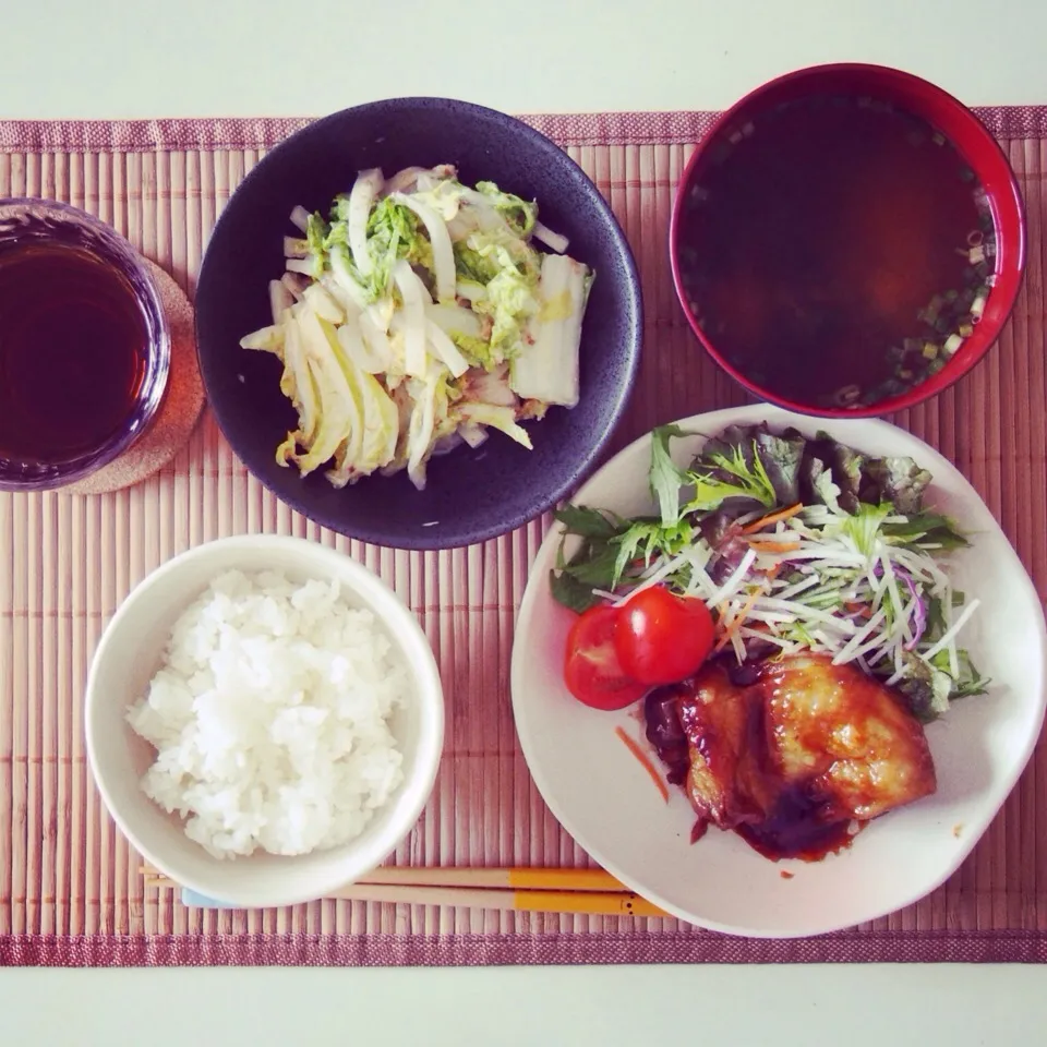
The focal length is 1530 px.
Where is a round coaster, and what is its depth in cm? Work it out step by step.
Pixel: (170, 409)
Edges: (129, 485), (192, 307)
Size in pixels = √((192 - 129)² + (485 - 307)²) = 189 px
Real size ≈ 6.7 cm
Depth = focal length · real size / size in pixels = 1530 · 6.7 / 189 = 54.2 cm
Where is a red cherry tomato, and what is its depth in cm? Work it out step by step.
Pixel: (662, 636)
Edges: (618, 659), (708, 612)
Size in pixels = √((708 - 618)² + (659 - 612)²) = 102 px
Real size ≈ 3.4 cm
Depth = focal length · real size / size in pixels = 1530 · 3.4 / 102 = 51.0 cm
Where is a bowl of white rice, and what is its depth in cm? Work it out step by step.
Pixel: (265, 721)
Edges: (242, 538), (285, 904)
Size in pixels = √((285 - 242)² + (904 - 538)²) = 369 px
Real size ≈ 12.3 cm
Depth = focal length · real size / size in pixels = 1530 · 12.3 / 369 = 51.0 cm
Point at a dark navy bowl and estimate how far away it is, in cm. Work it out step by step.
Pixel: (465, 471)
Edges: (314, 124), (520, 524)
Size in pixels = √((520 - 314)² + (524 - 124)²) = 450 px
Real size ≈ 15.0 cm
Depth = focal length · real size / size in pixels = 1530 · 15.0 / 450 = 51.0 cm
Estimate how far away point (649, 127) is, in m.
0.554
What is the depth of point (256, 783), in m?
0.512
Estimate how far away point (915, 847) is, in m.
0.540
